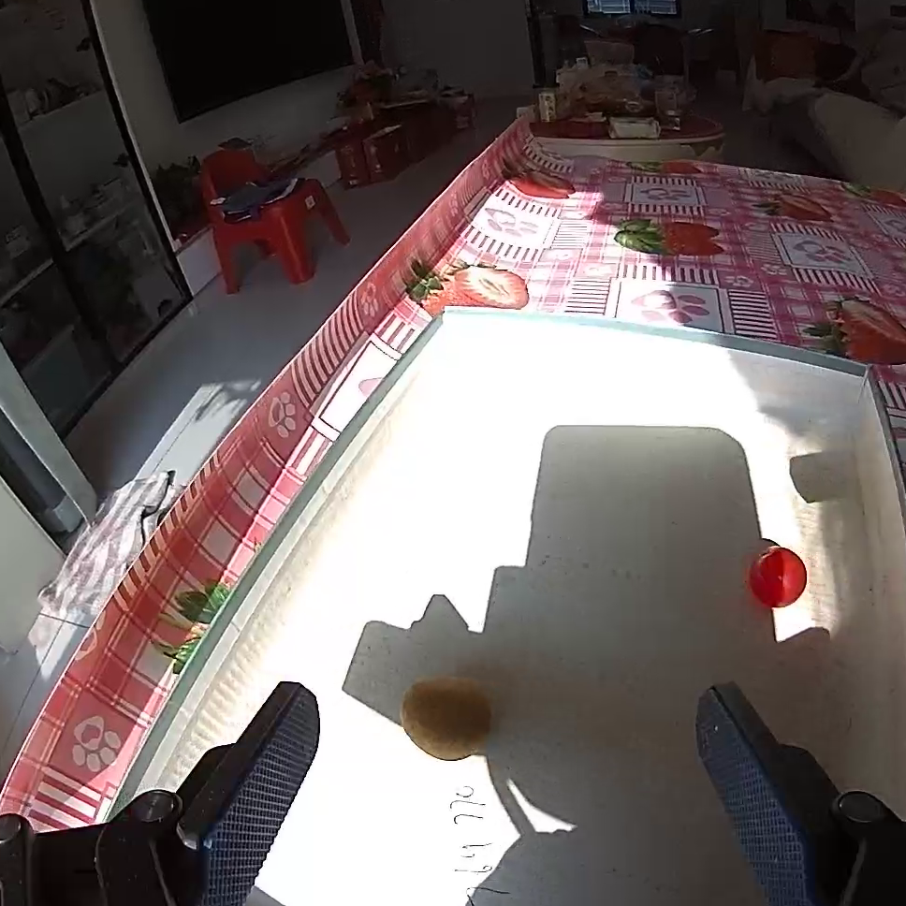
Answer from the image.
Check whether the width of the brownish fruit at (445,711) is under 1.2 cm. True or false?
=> False.
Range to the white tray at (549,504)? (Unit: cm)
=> 21.8
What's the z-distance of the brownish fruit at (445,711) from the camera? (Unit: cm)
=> 14.9
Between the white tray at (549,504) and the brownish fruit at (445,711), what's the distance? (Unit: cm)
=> 9.6
